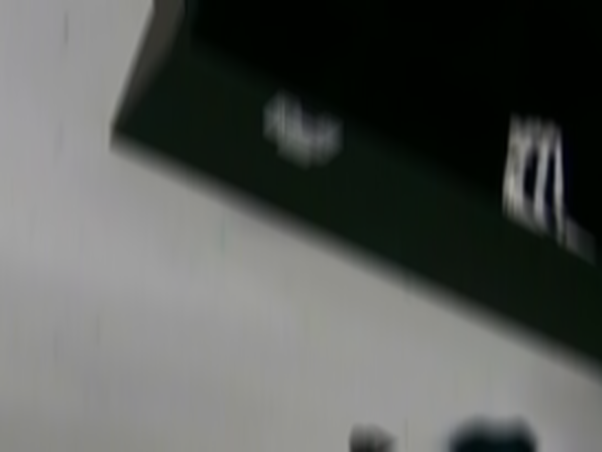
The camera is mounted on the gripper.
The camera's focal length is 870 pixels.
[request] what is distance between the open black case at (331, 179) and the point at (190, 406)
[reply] 11.7 centimetres
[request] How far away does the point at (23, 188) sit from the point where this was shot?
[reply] 36.4 centimetres
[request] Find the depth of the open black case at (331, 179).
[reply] 39.2 centimetres
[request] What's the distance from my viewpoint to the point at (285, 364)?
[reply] 40.0 centimetres
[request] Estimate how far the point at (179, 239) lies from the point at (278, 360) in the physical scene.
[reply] 7.2 centimetres
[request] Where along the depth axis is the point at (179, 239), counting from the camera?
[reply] 39.5 centimetres
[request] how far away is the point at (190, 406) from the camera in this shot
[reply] 36.6 centimetres
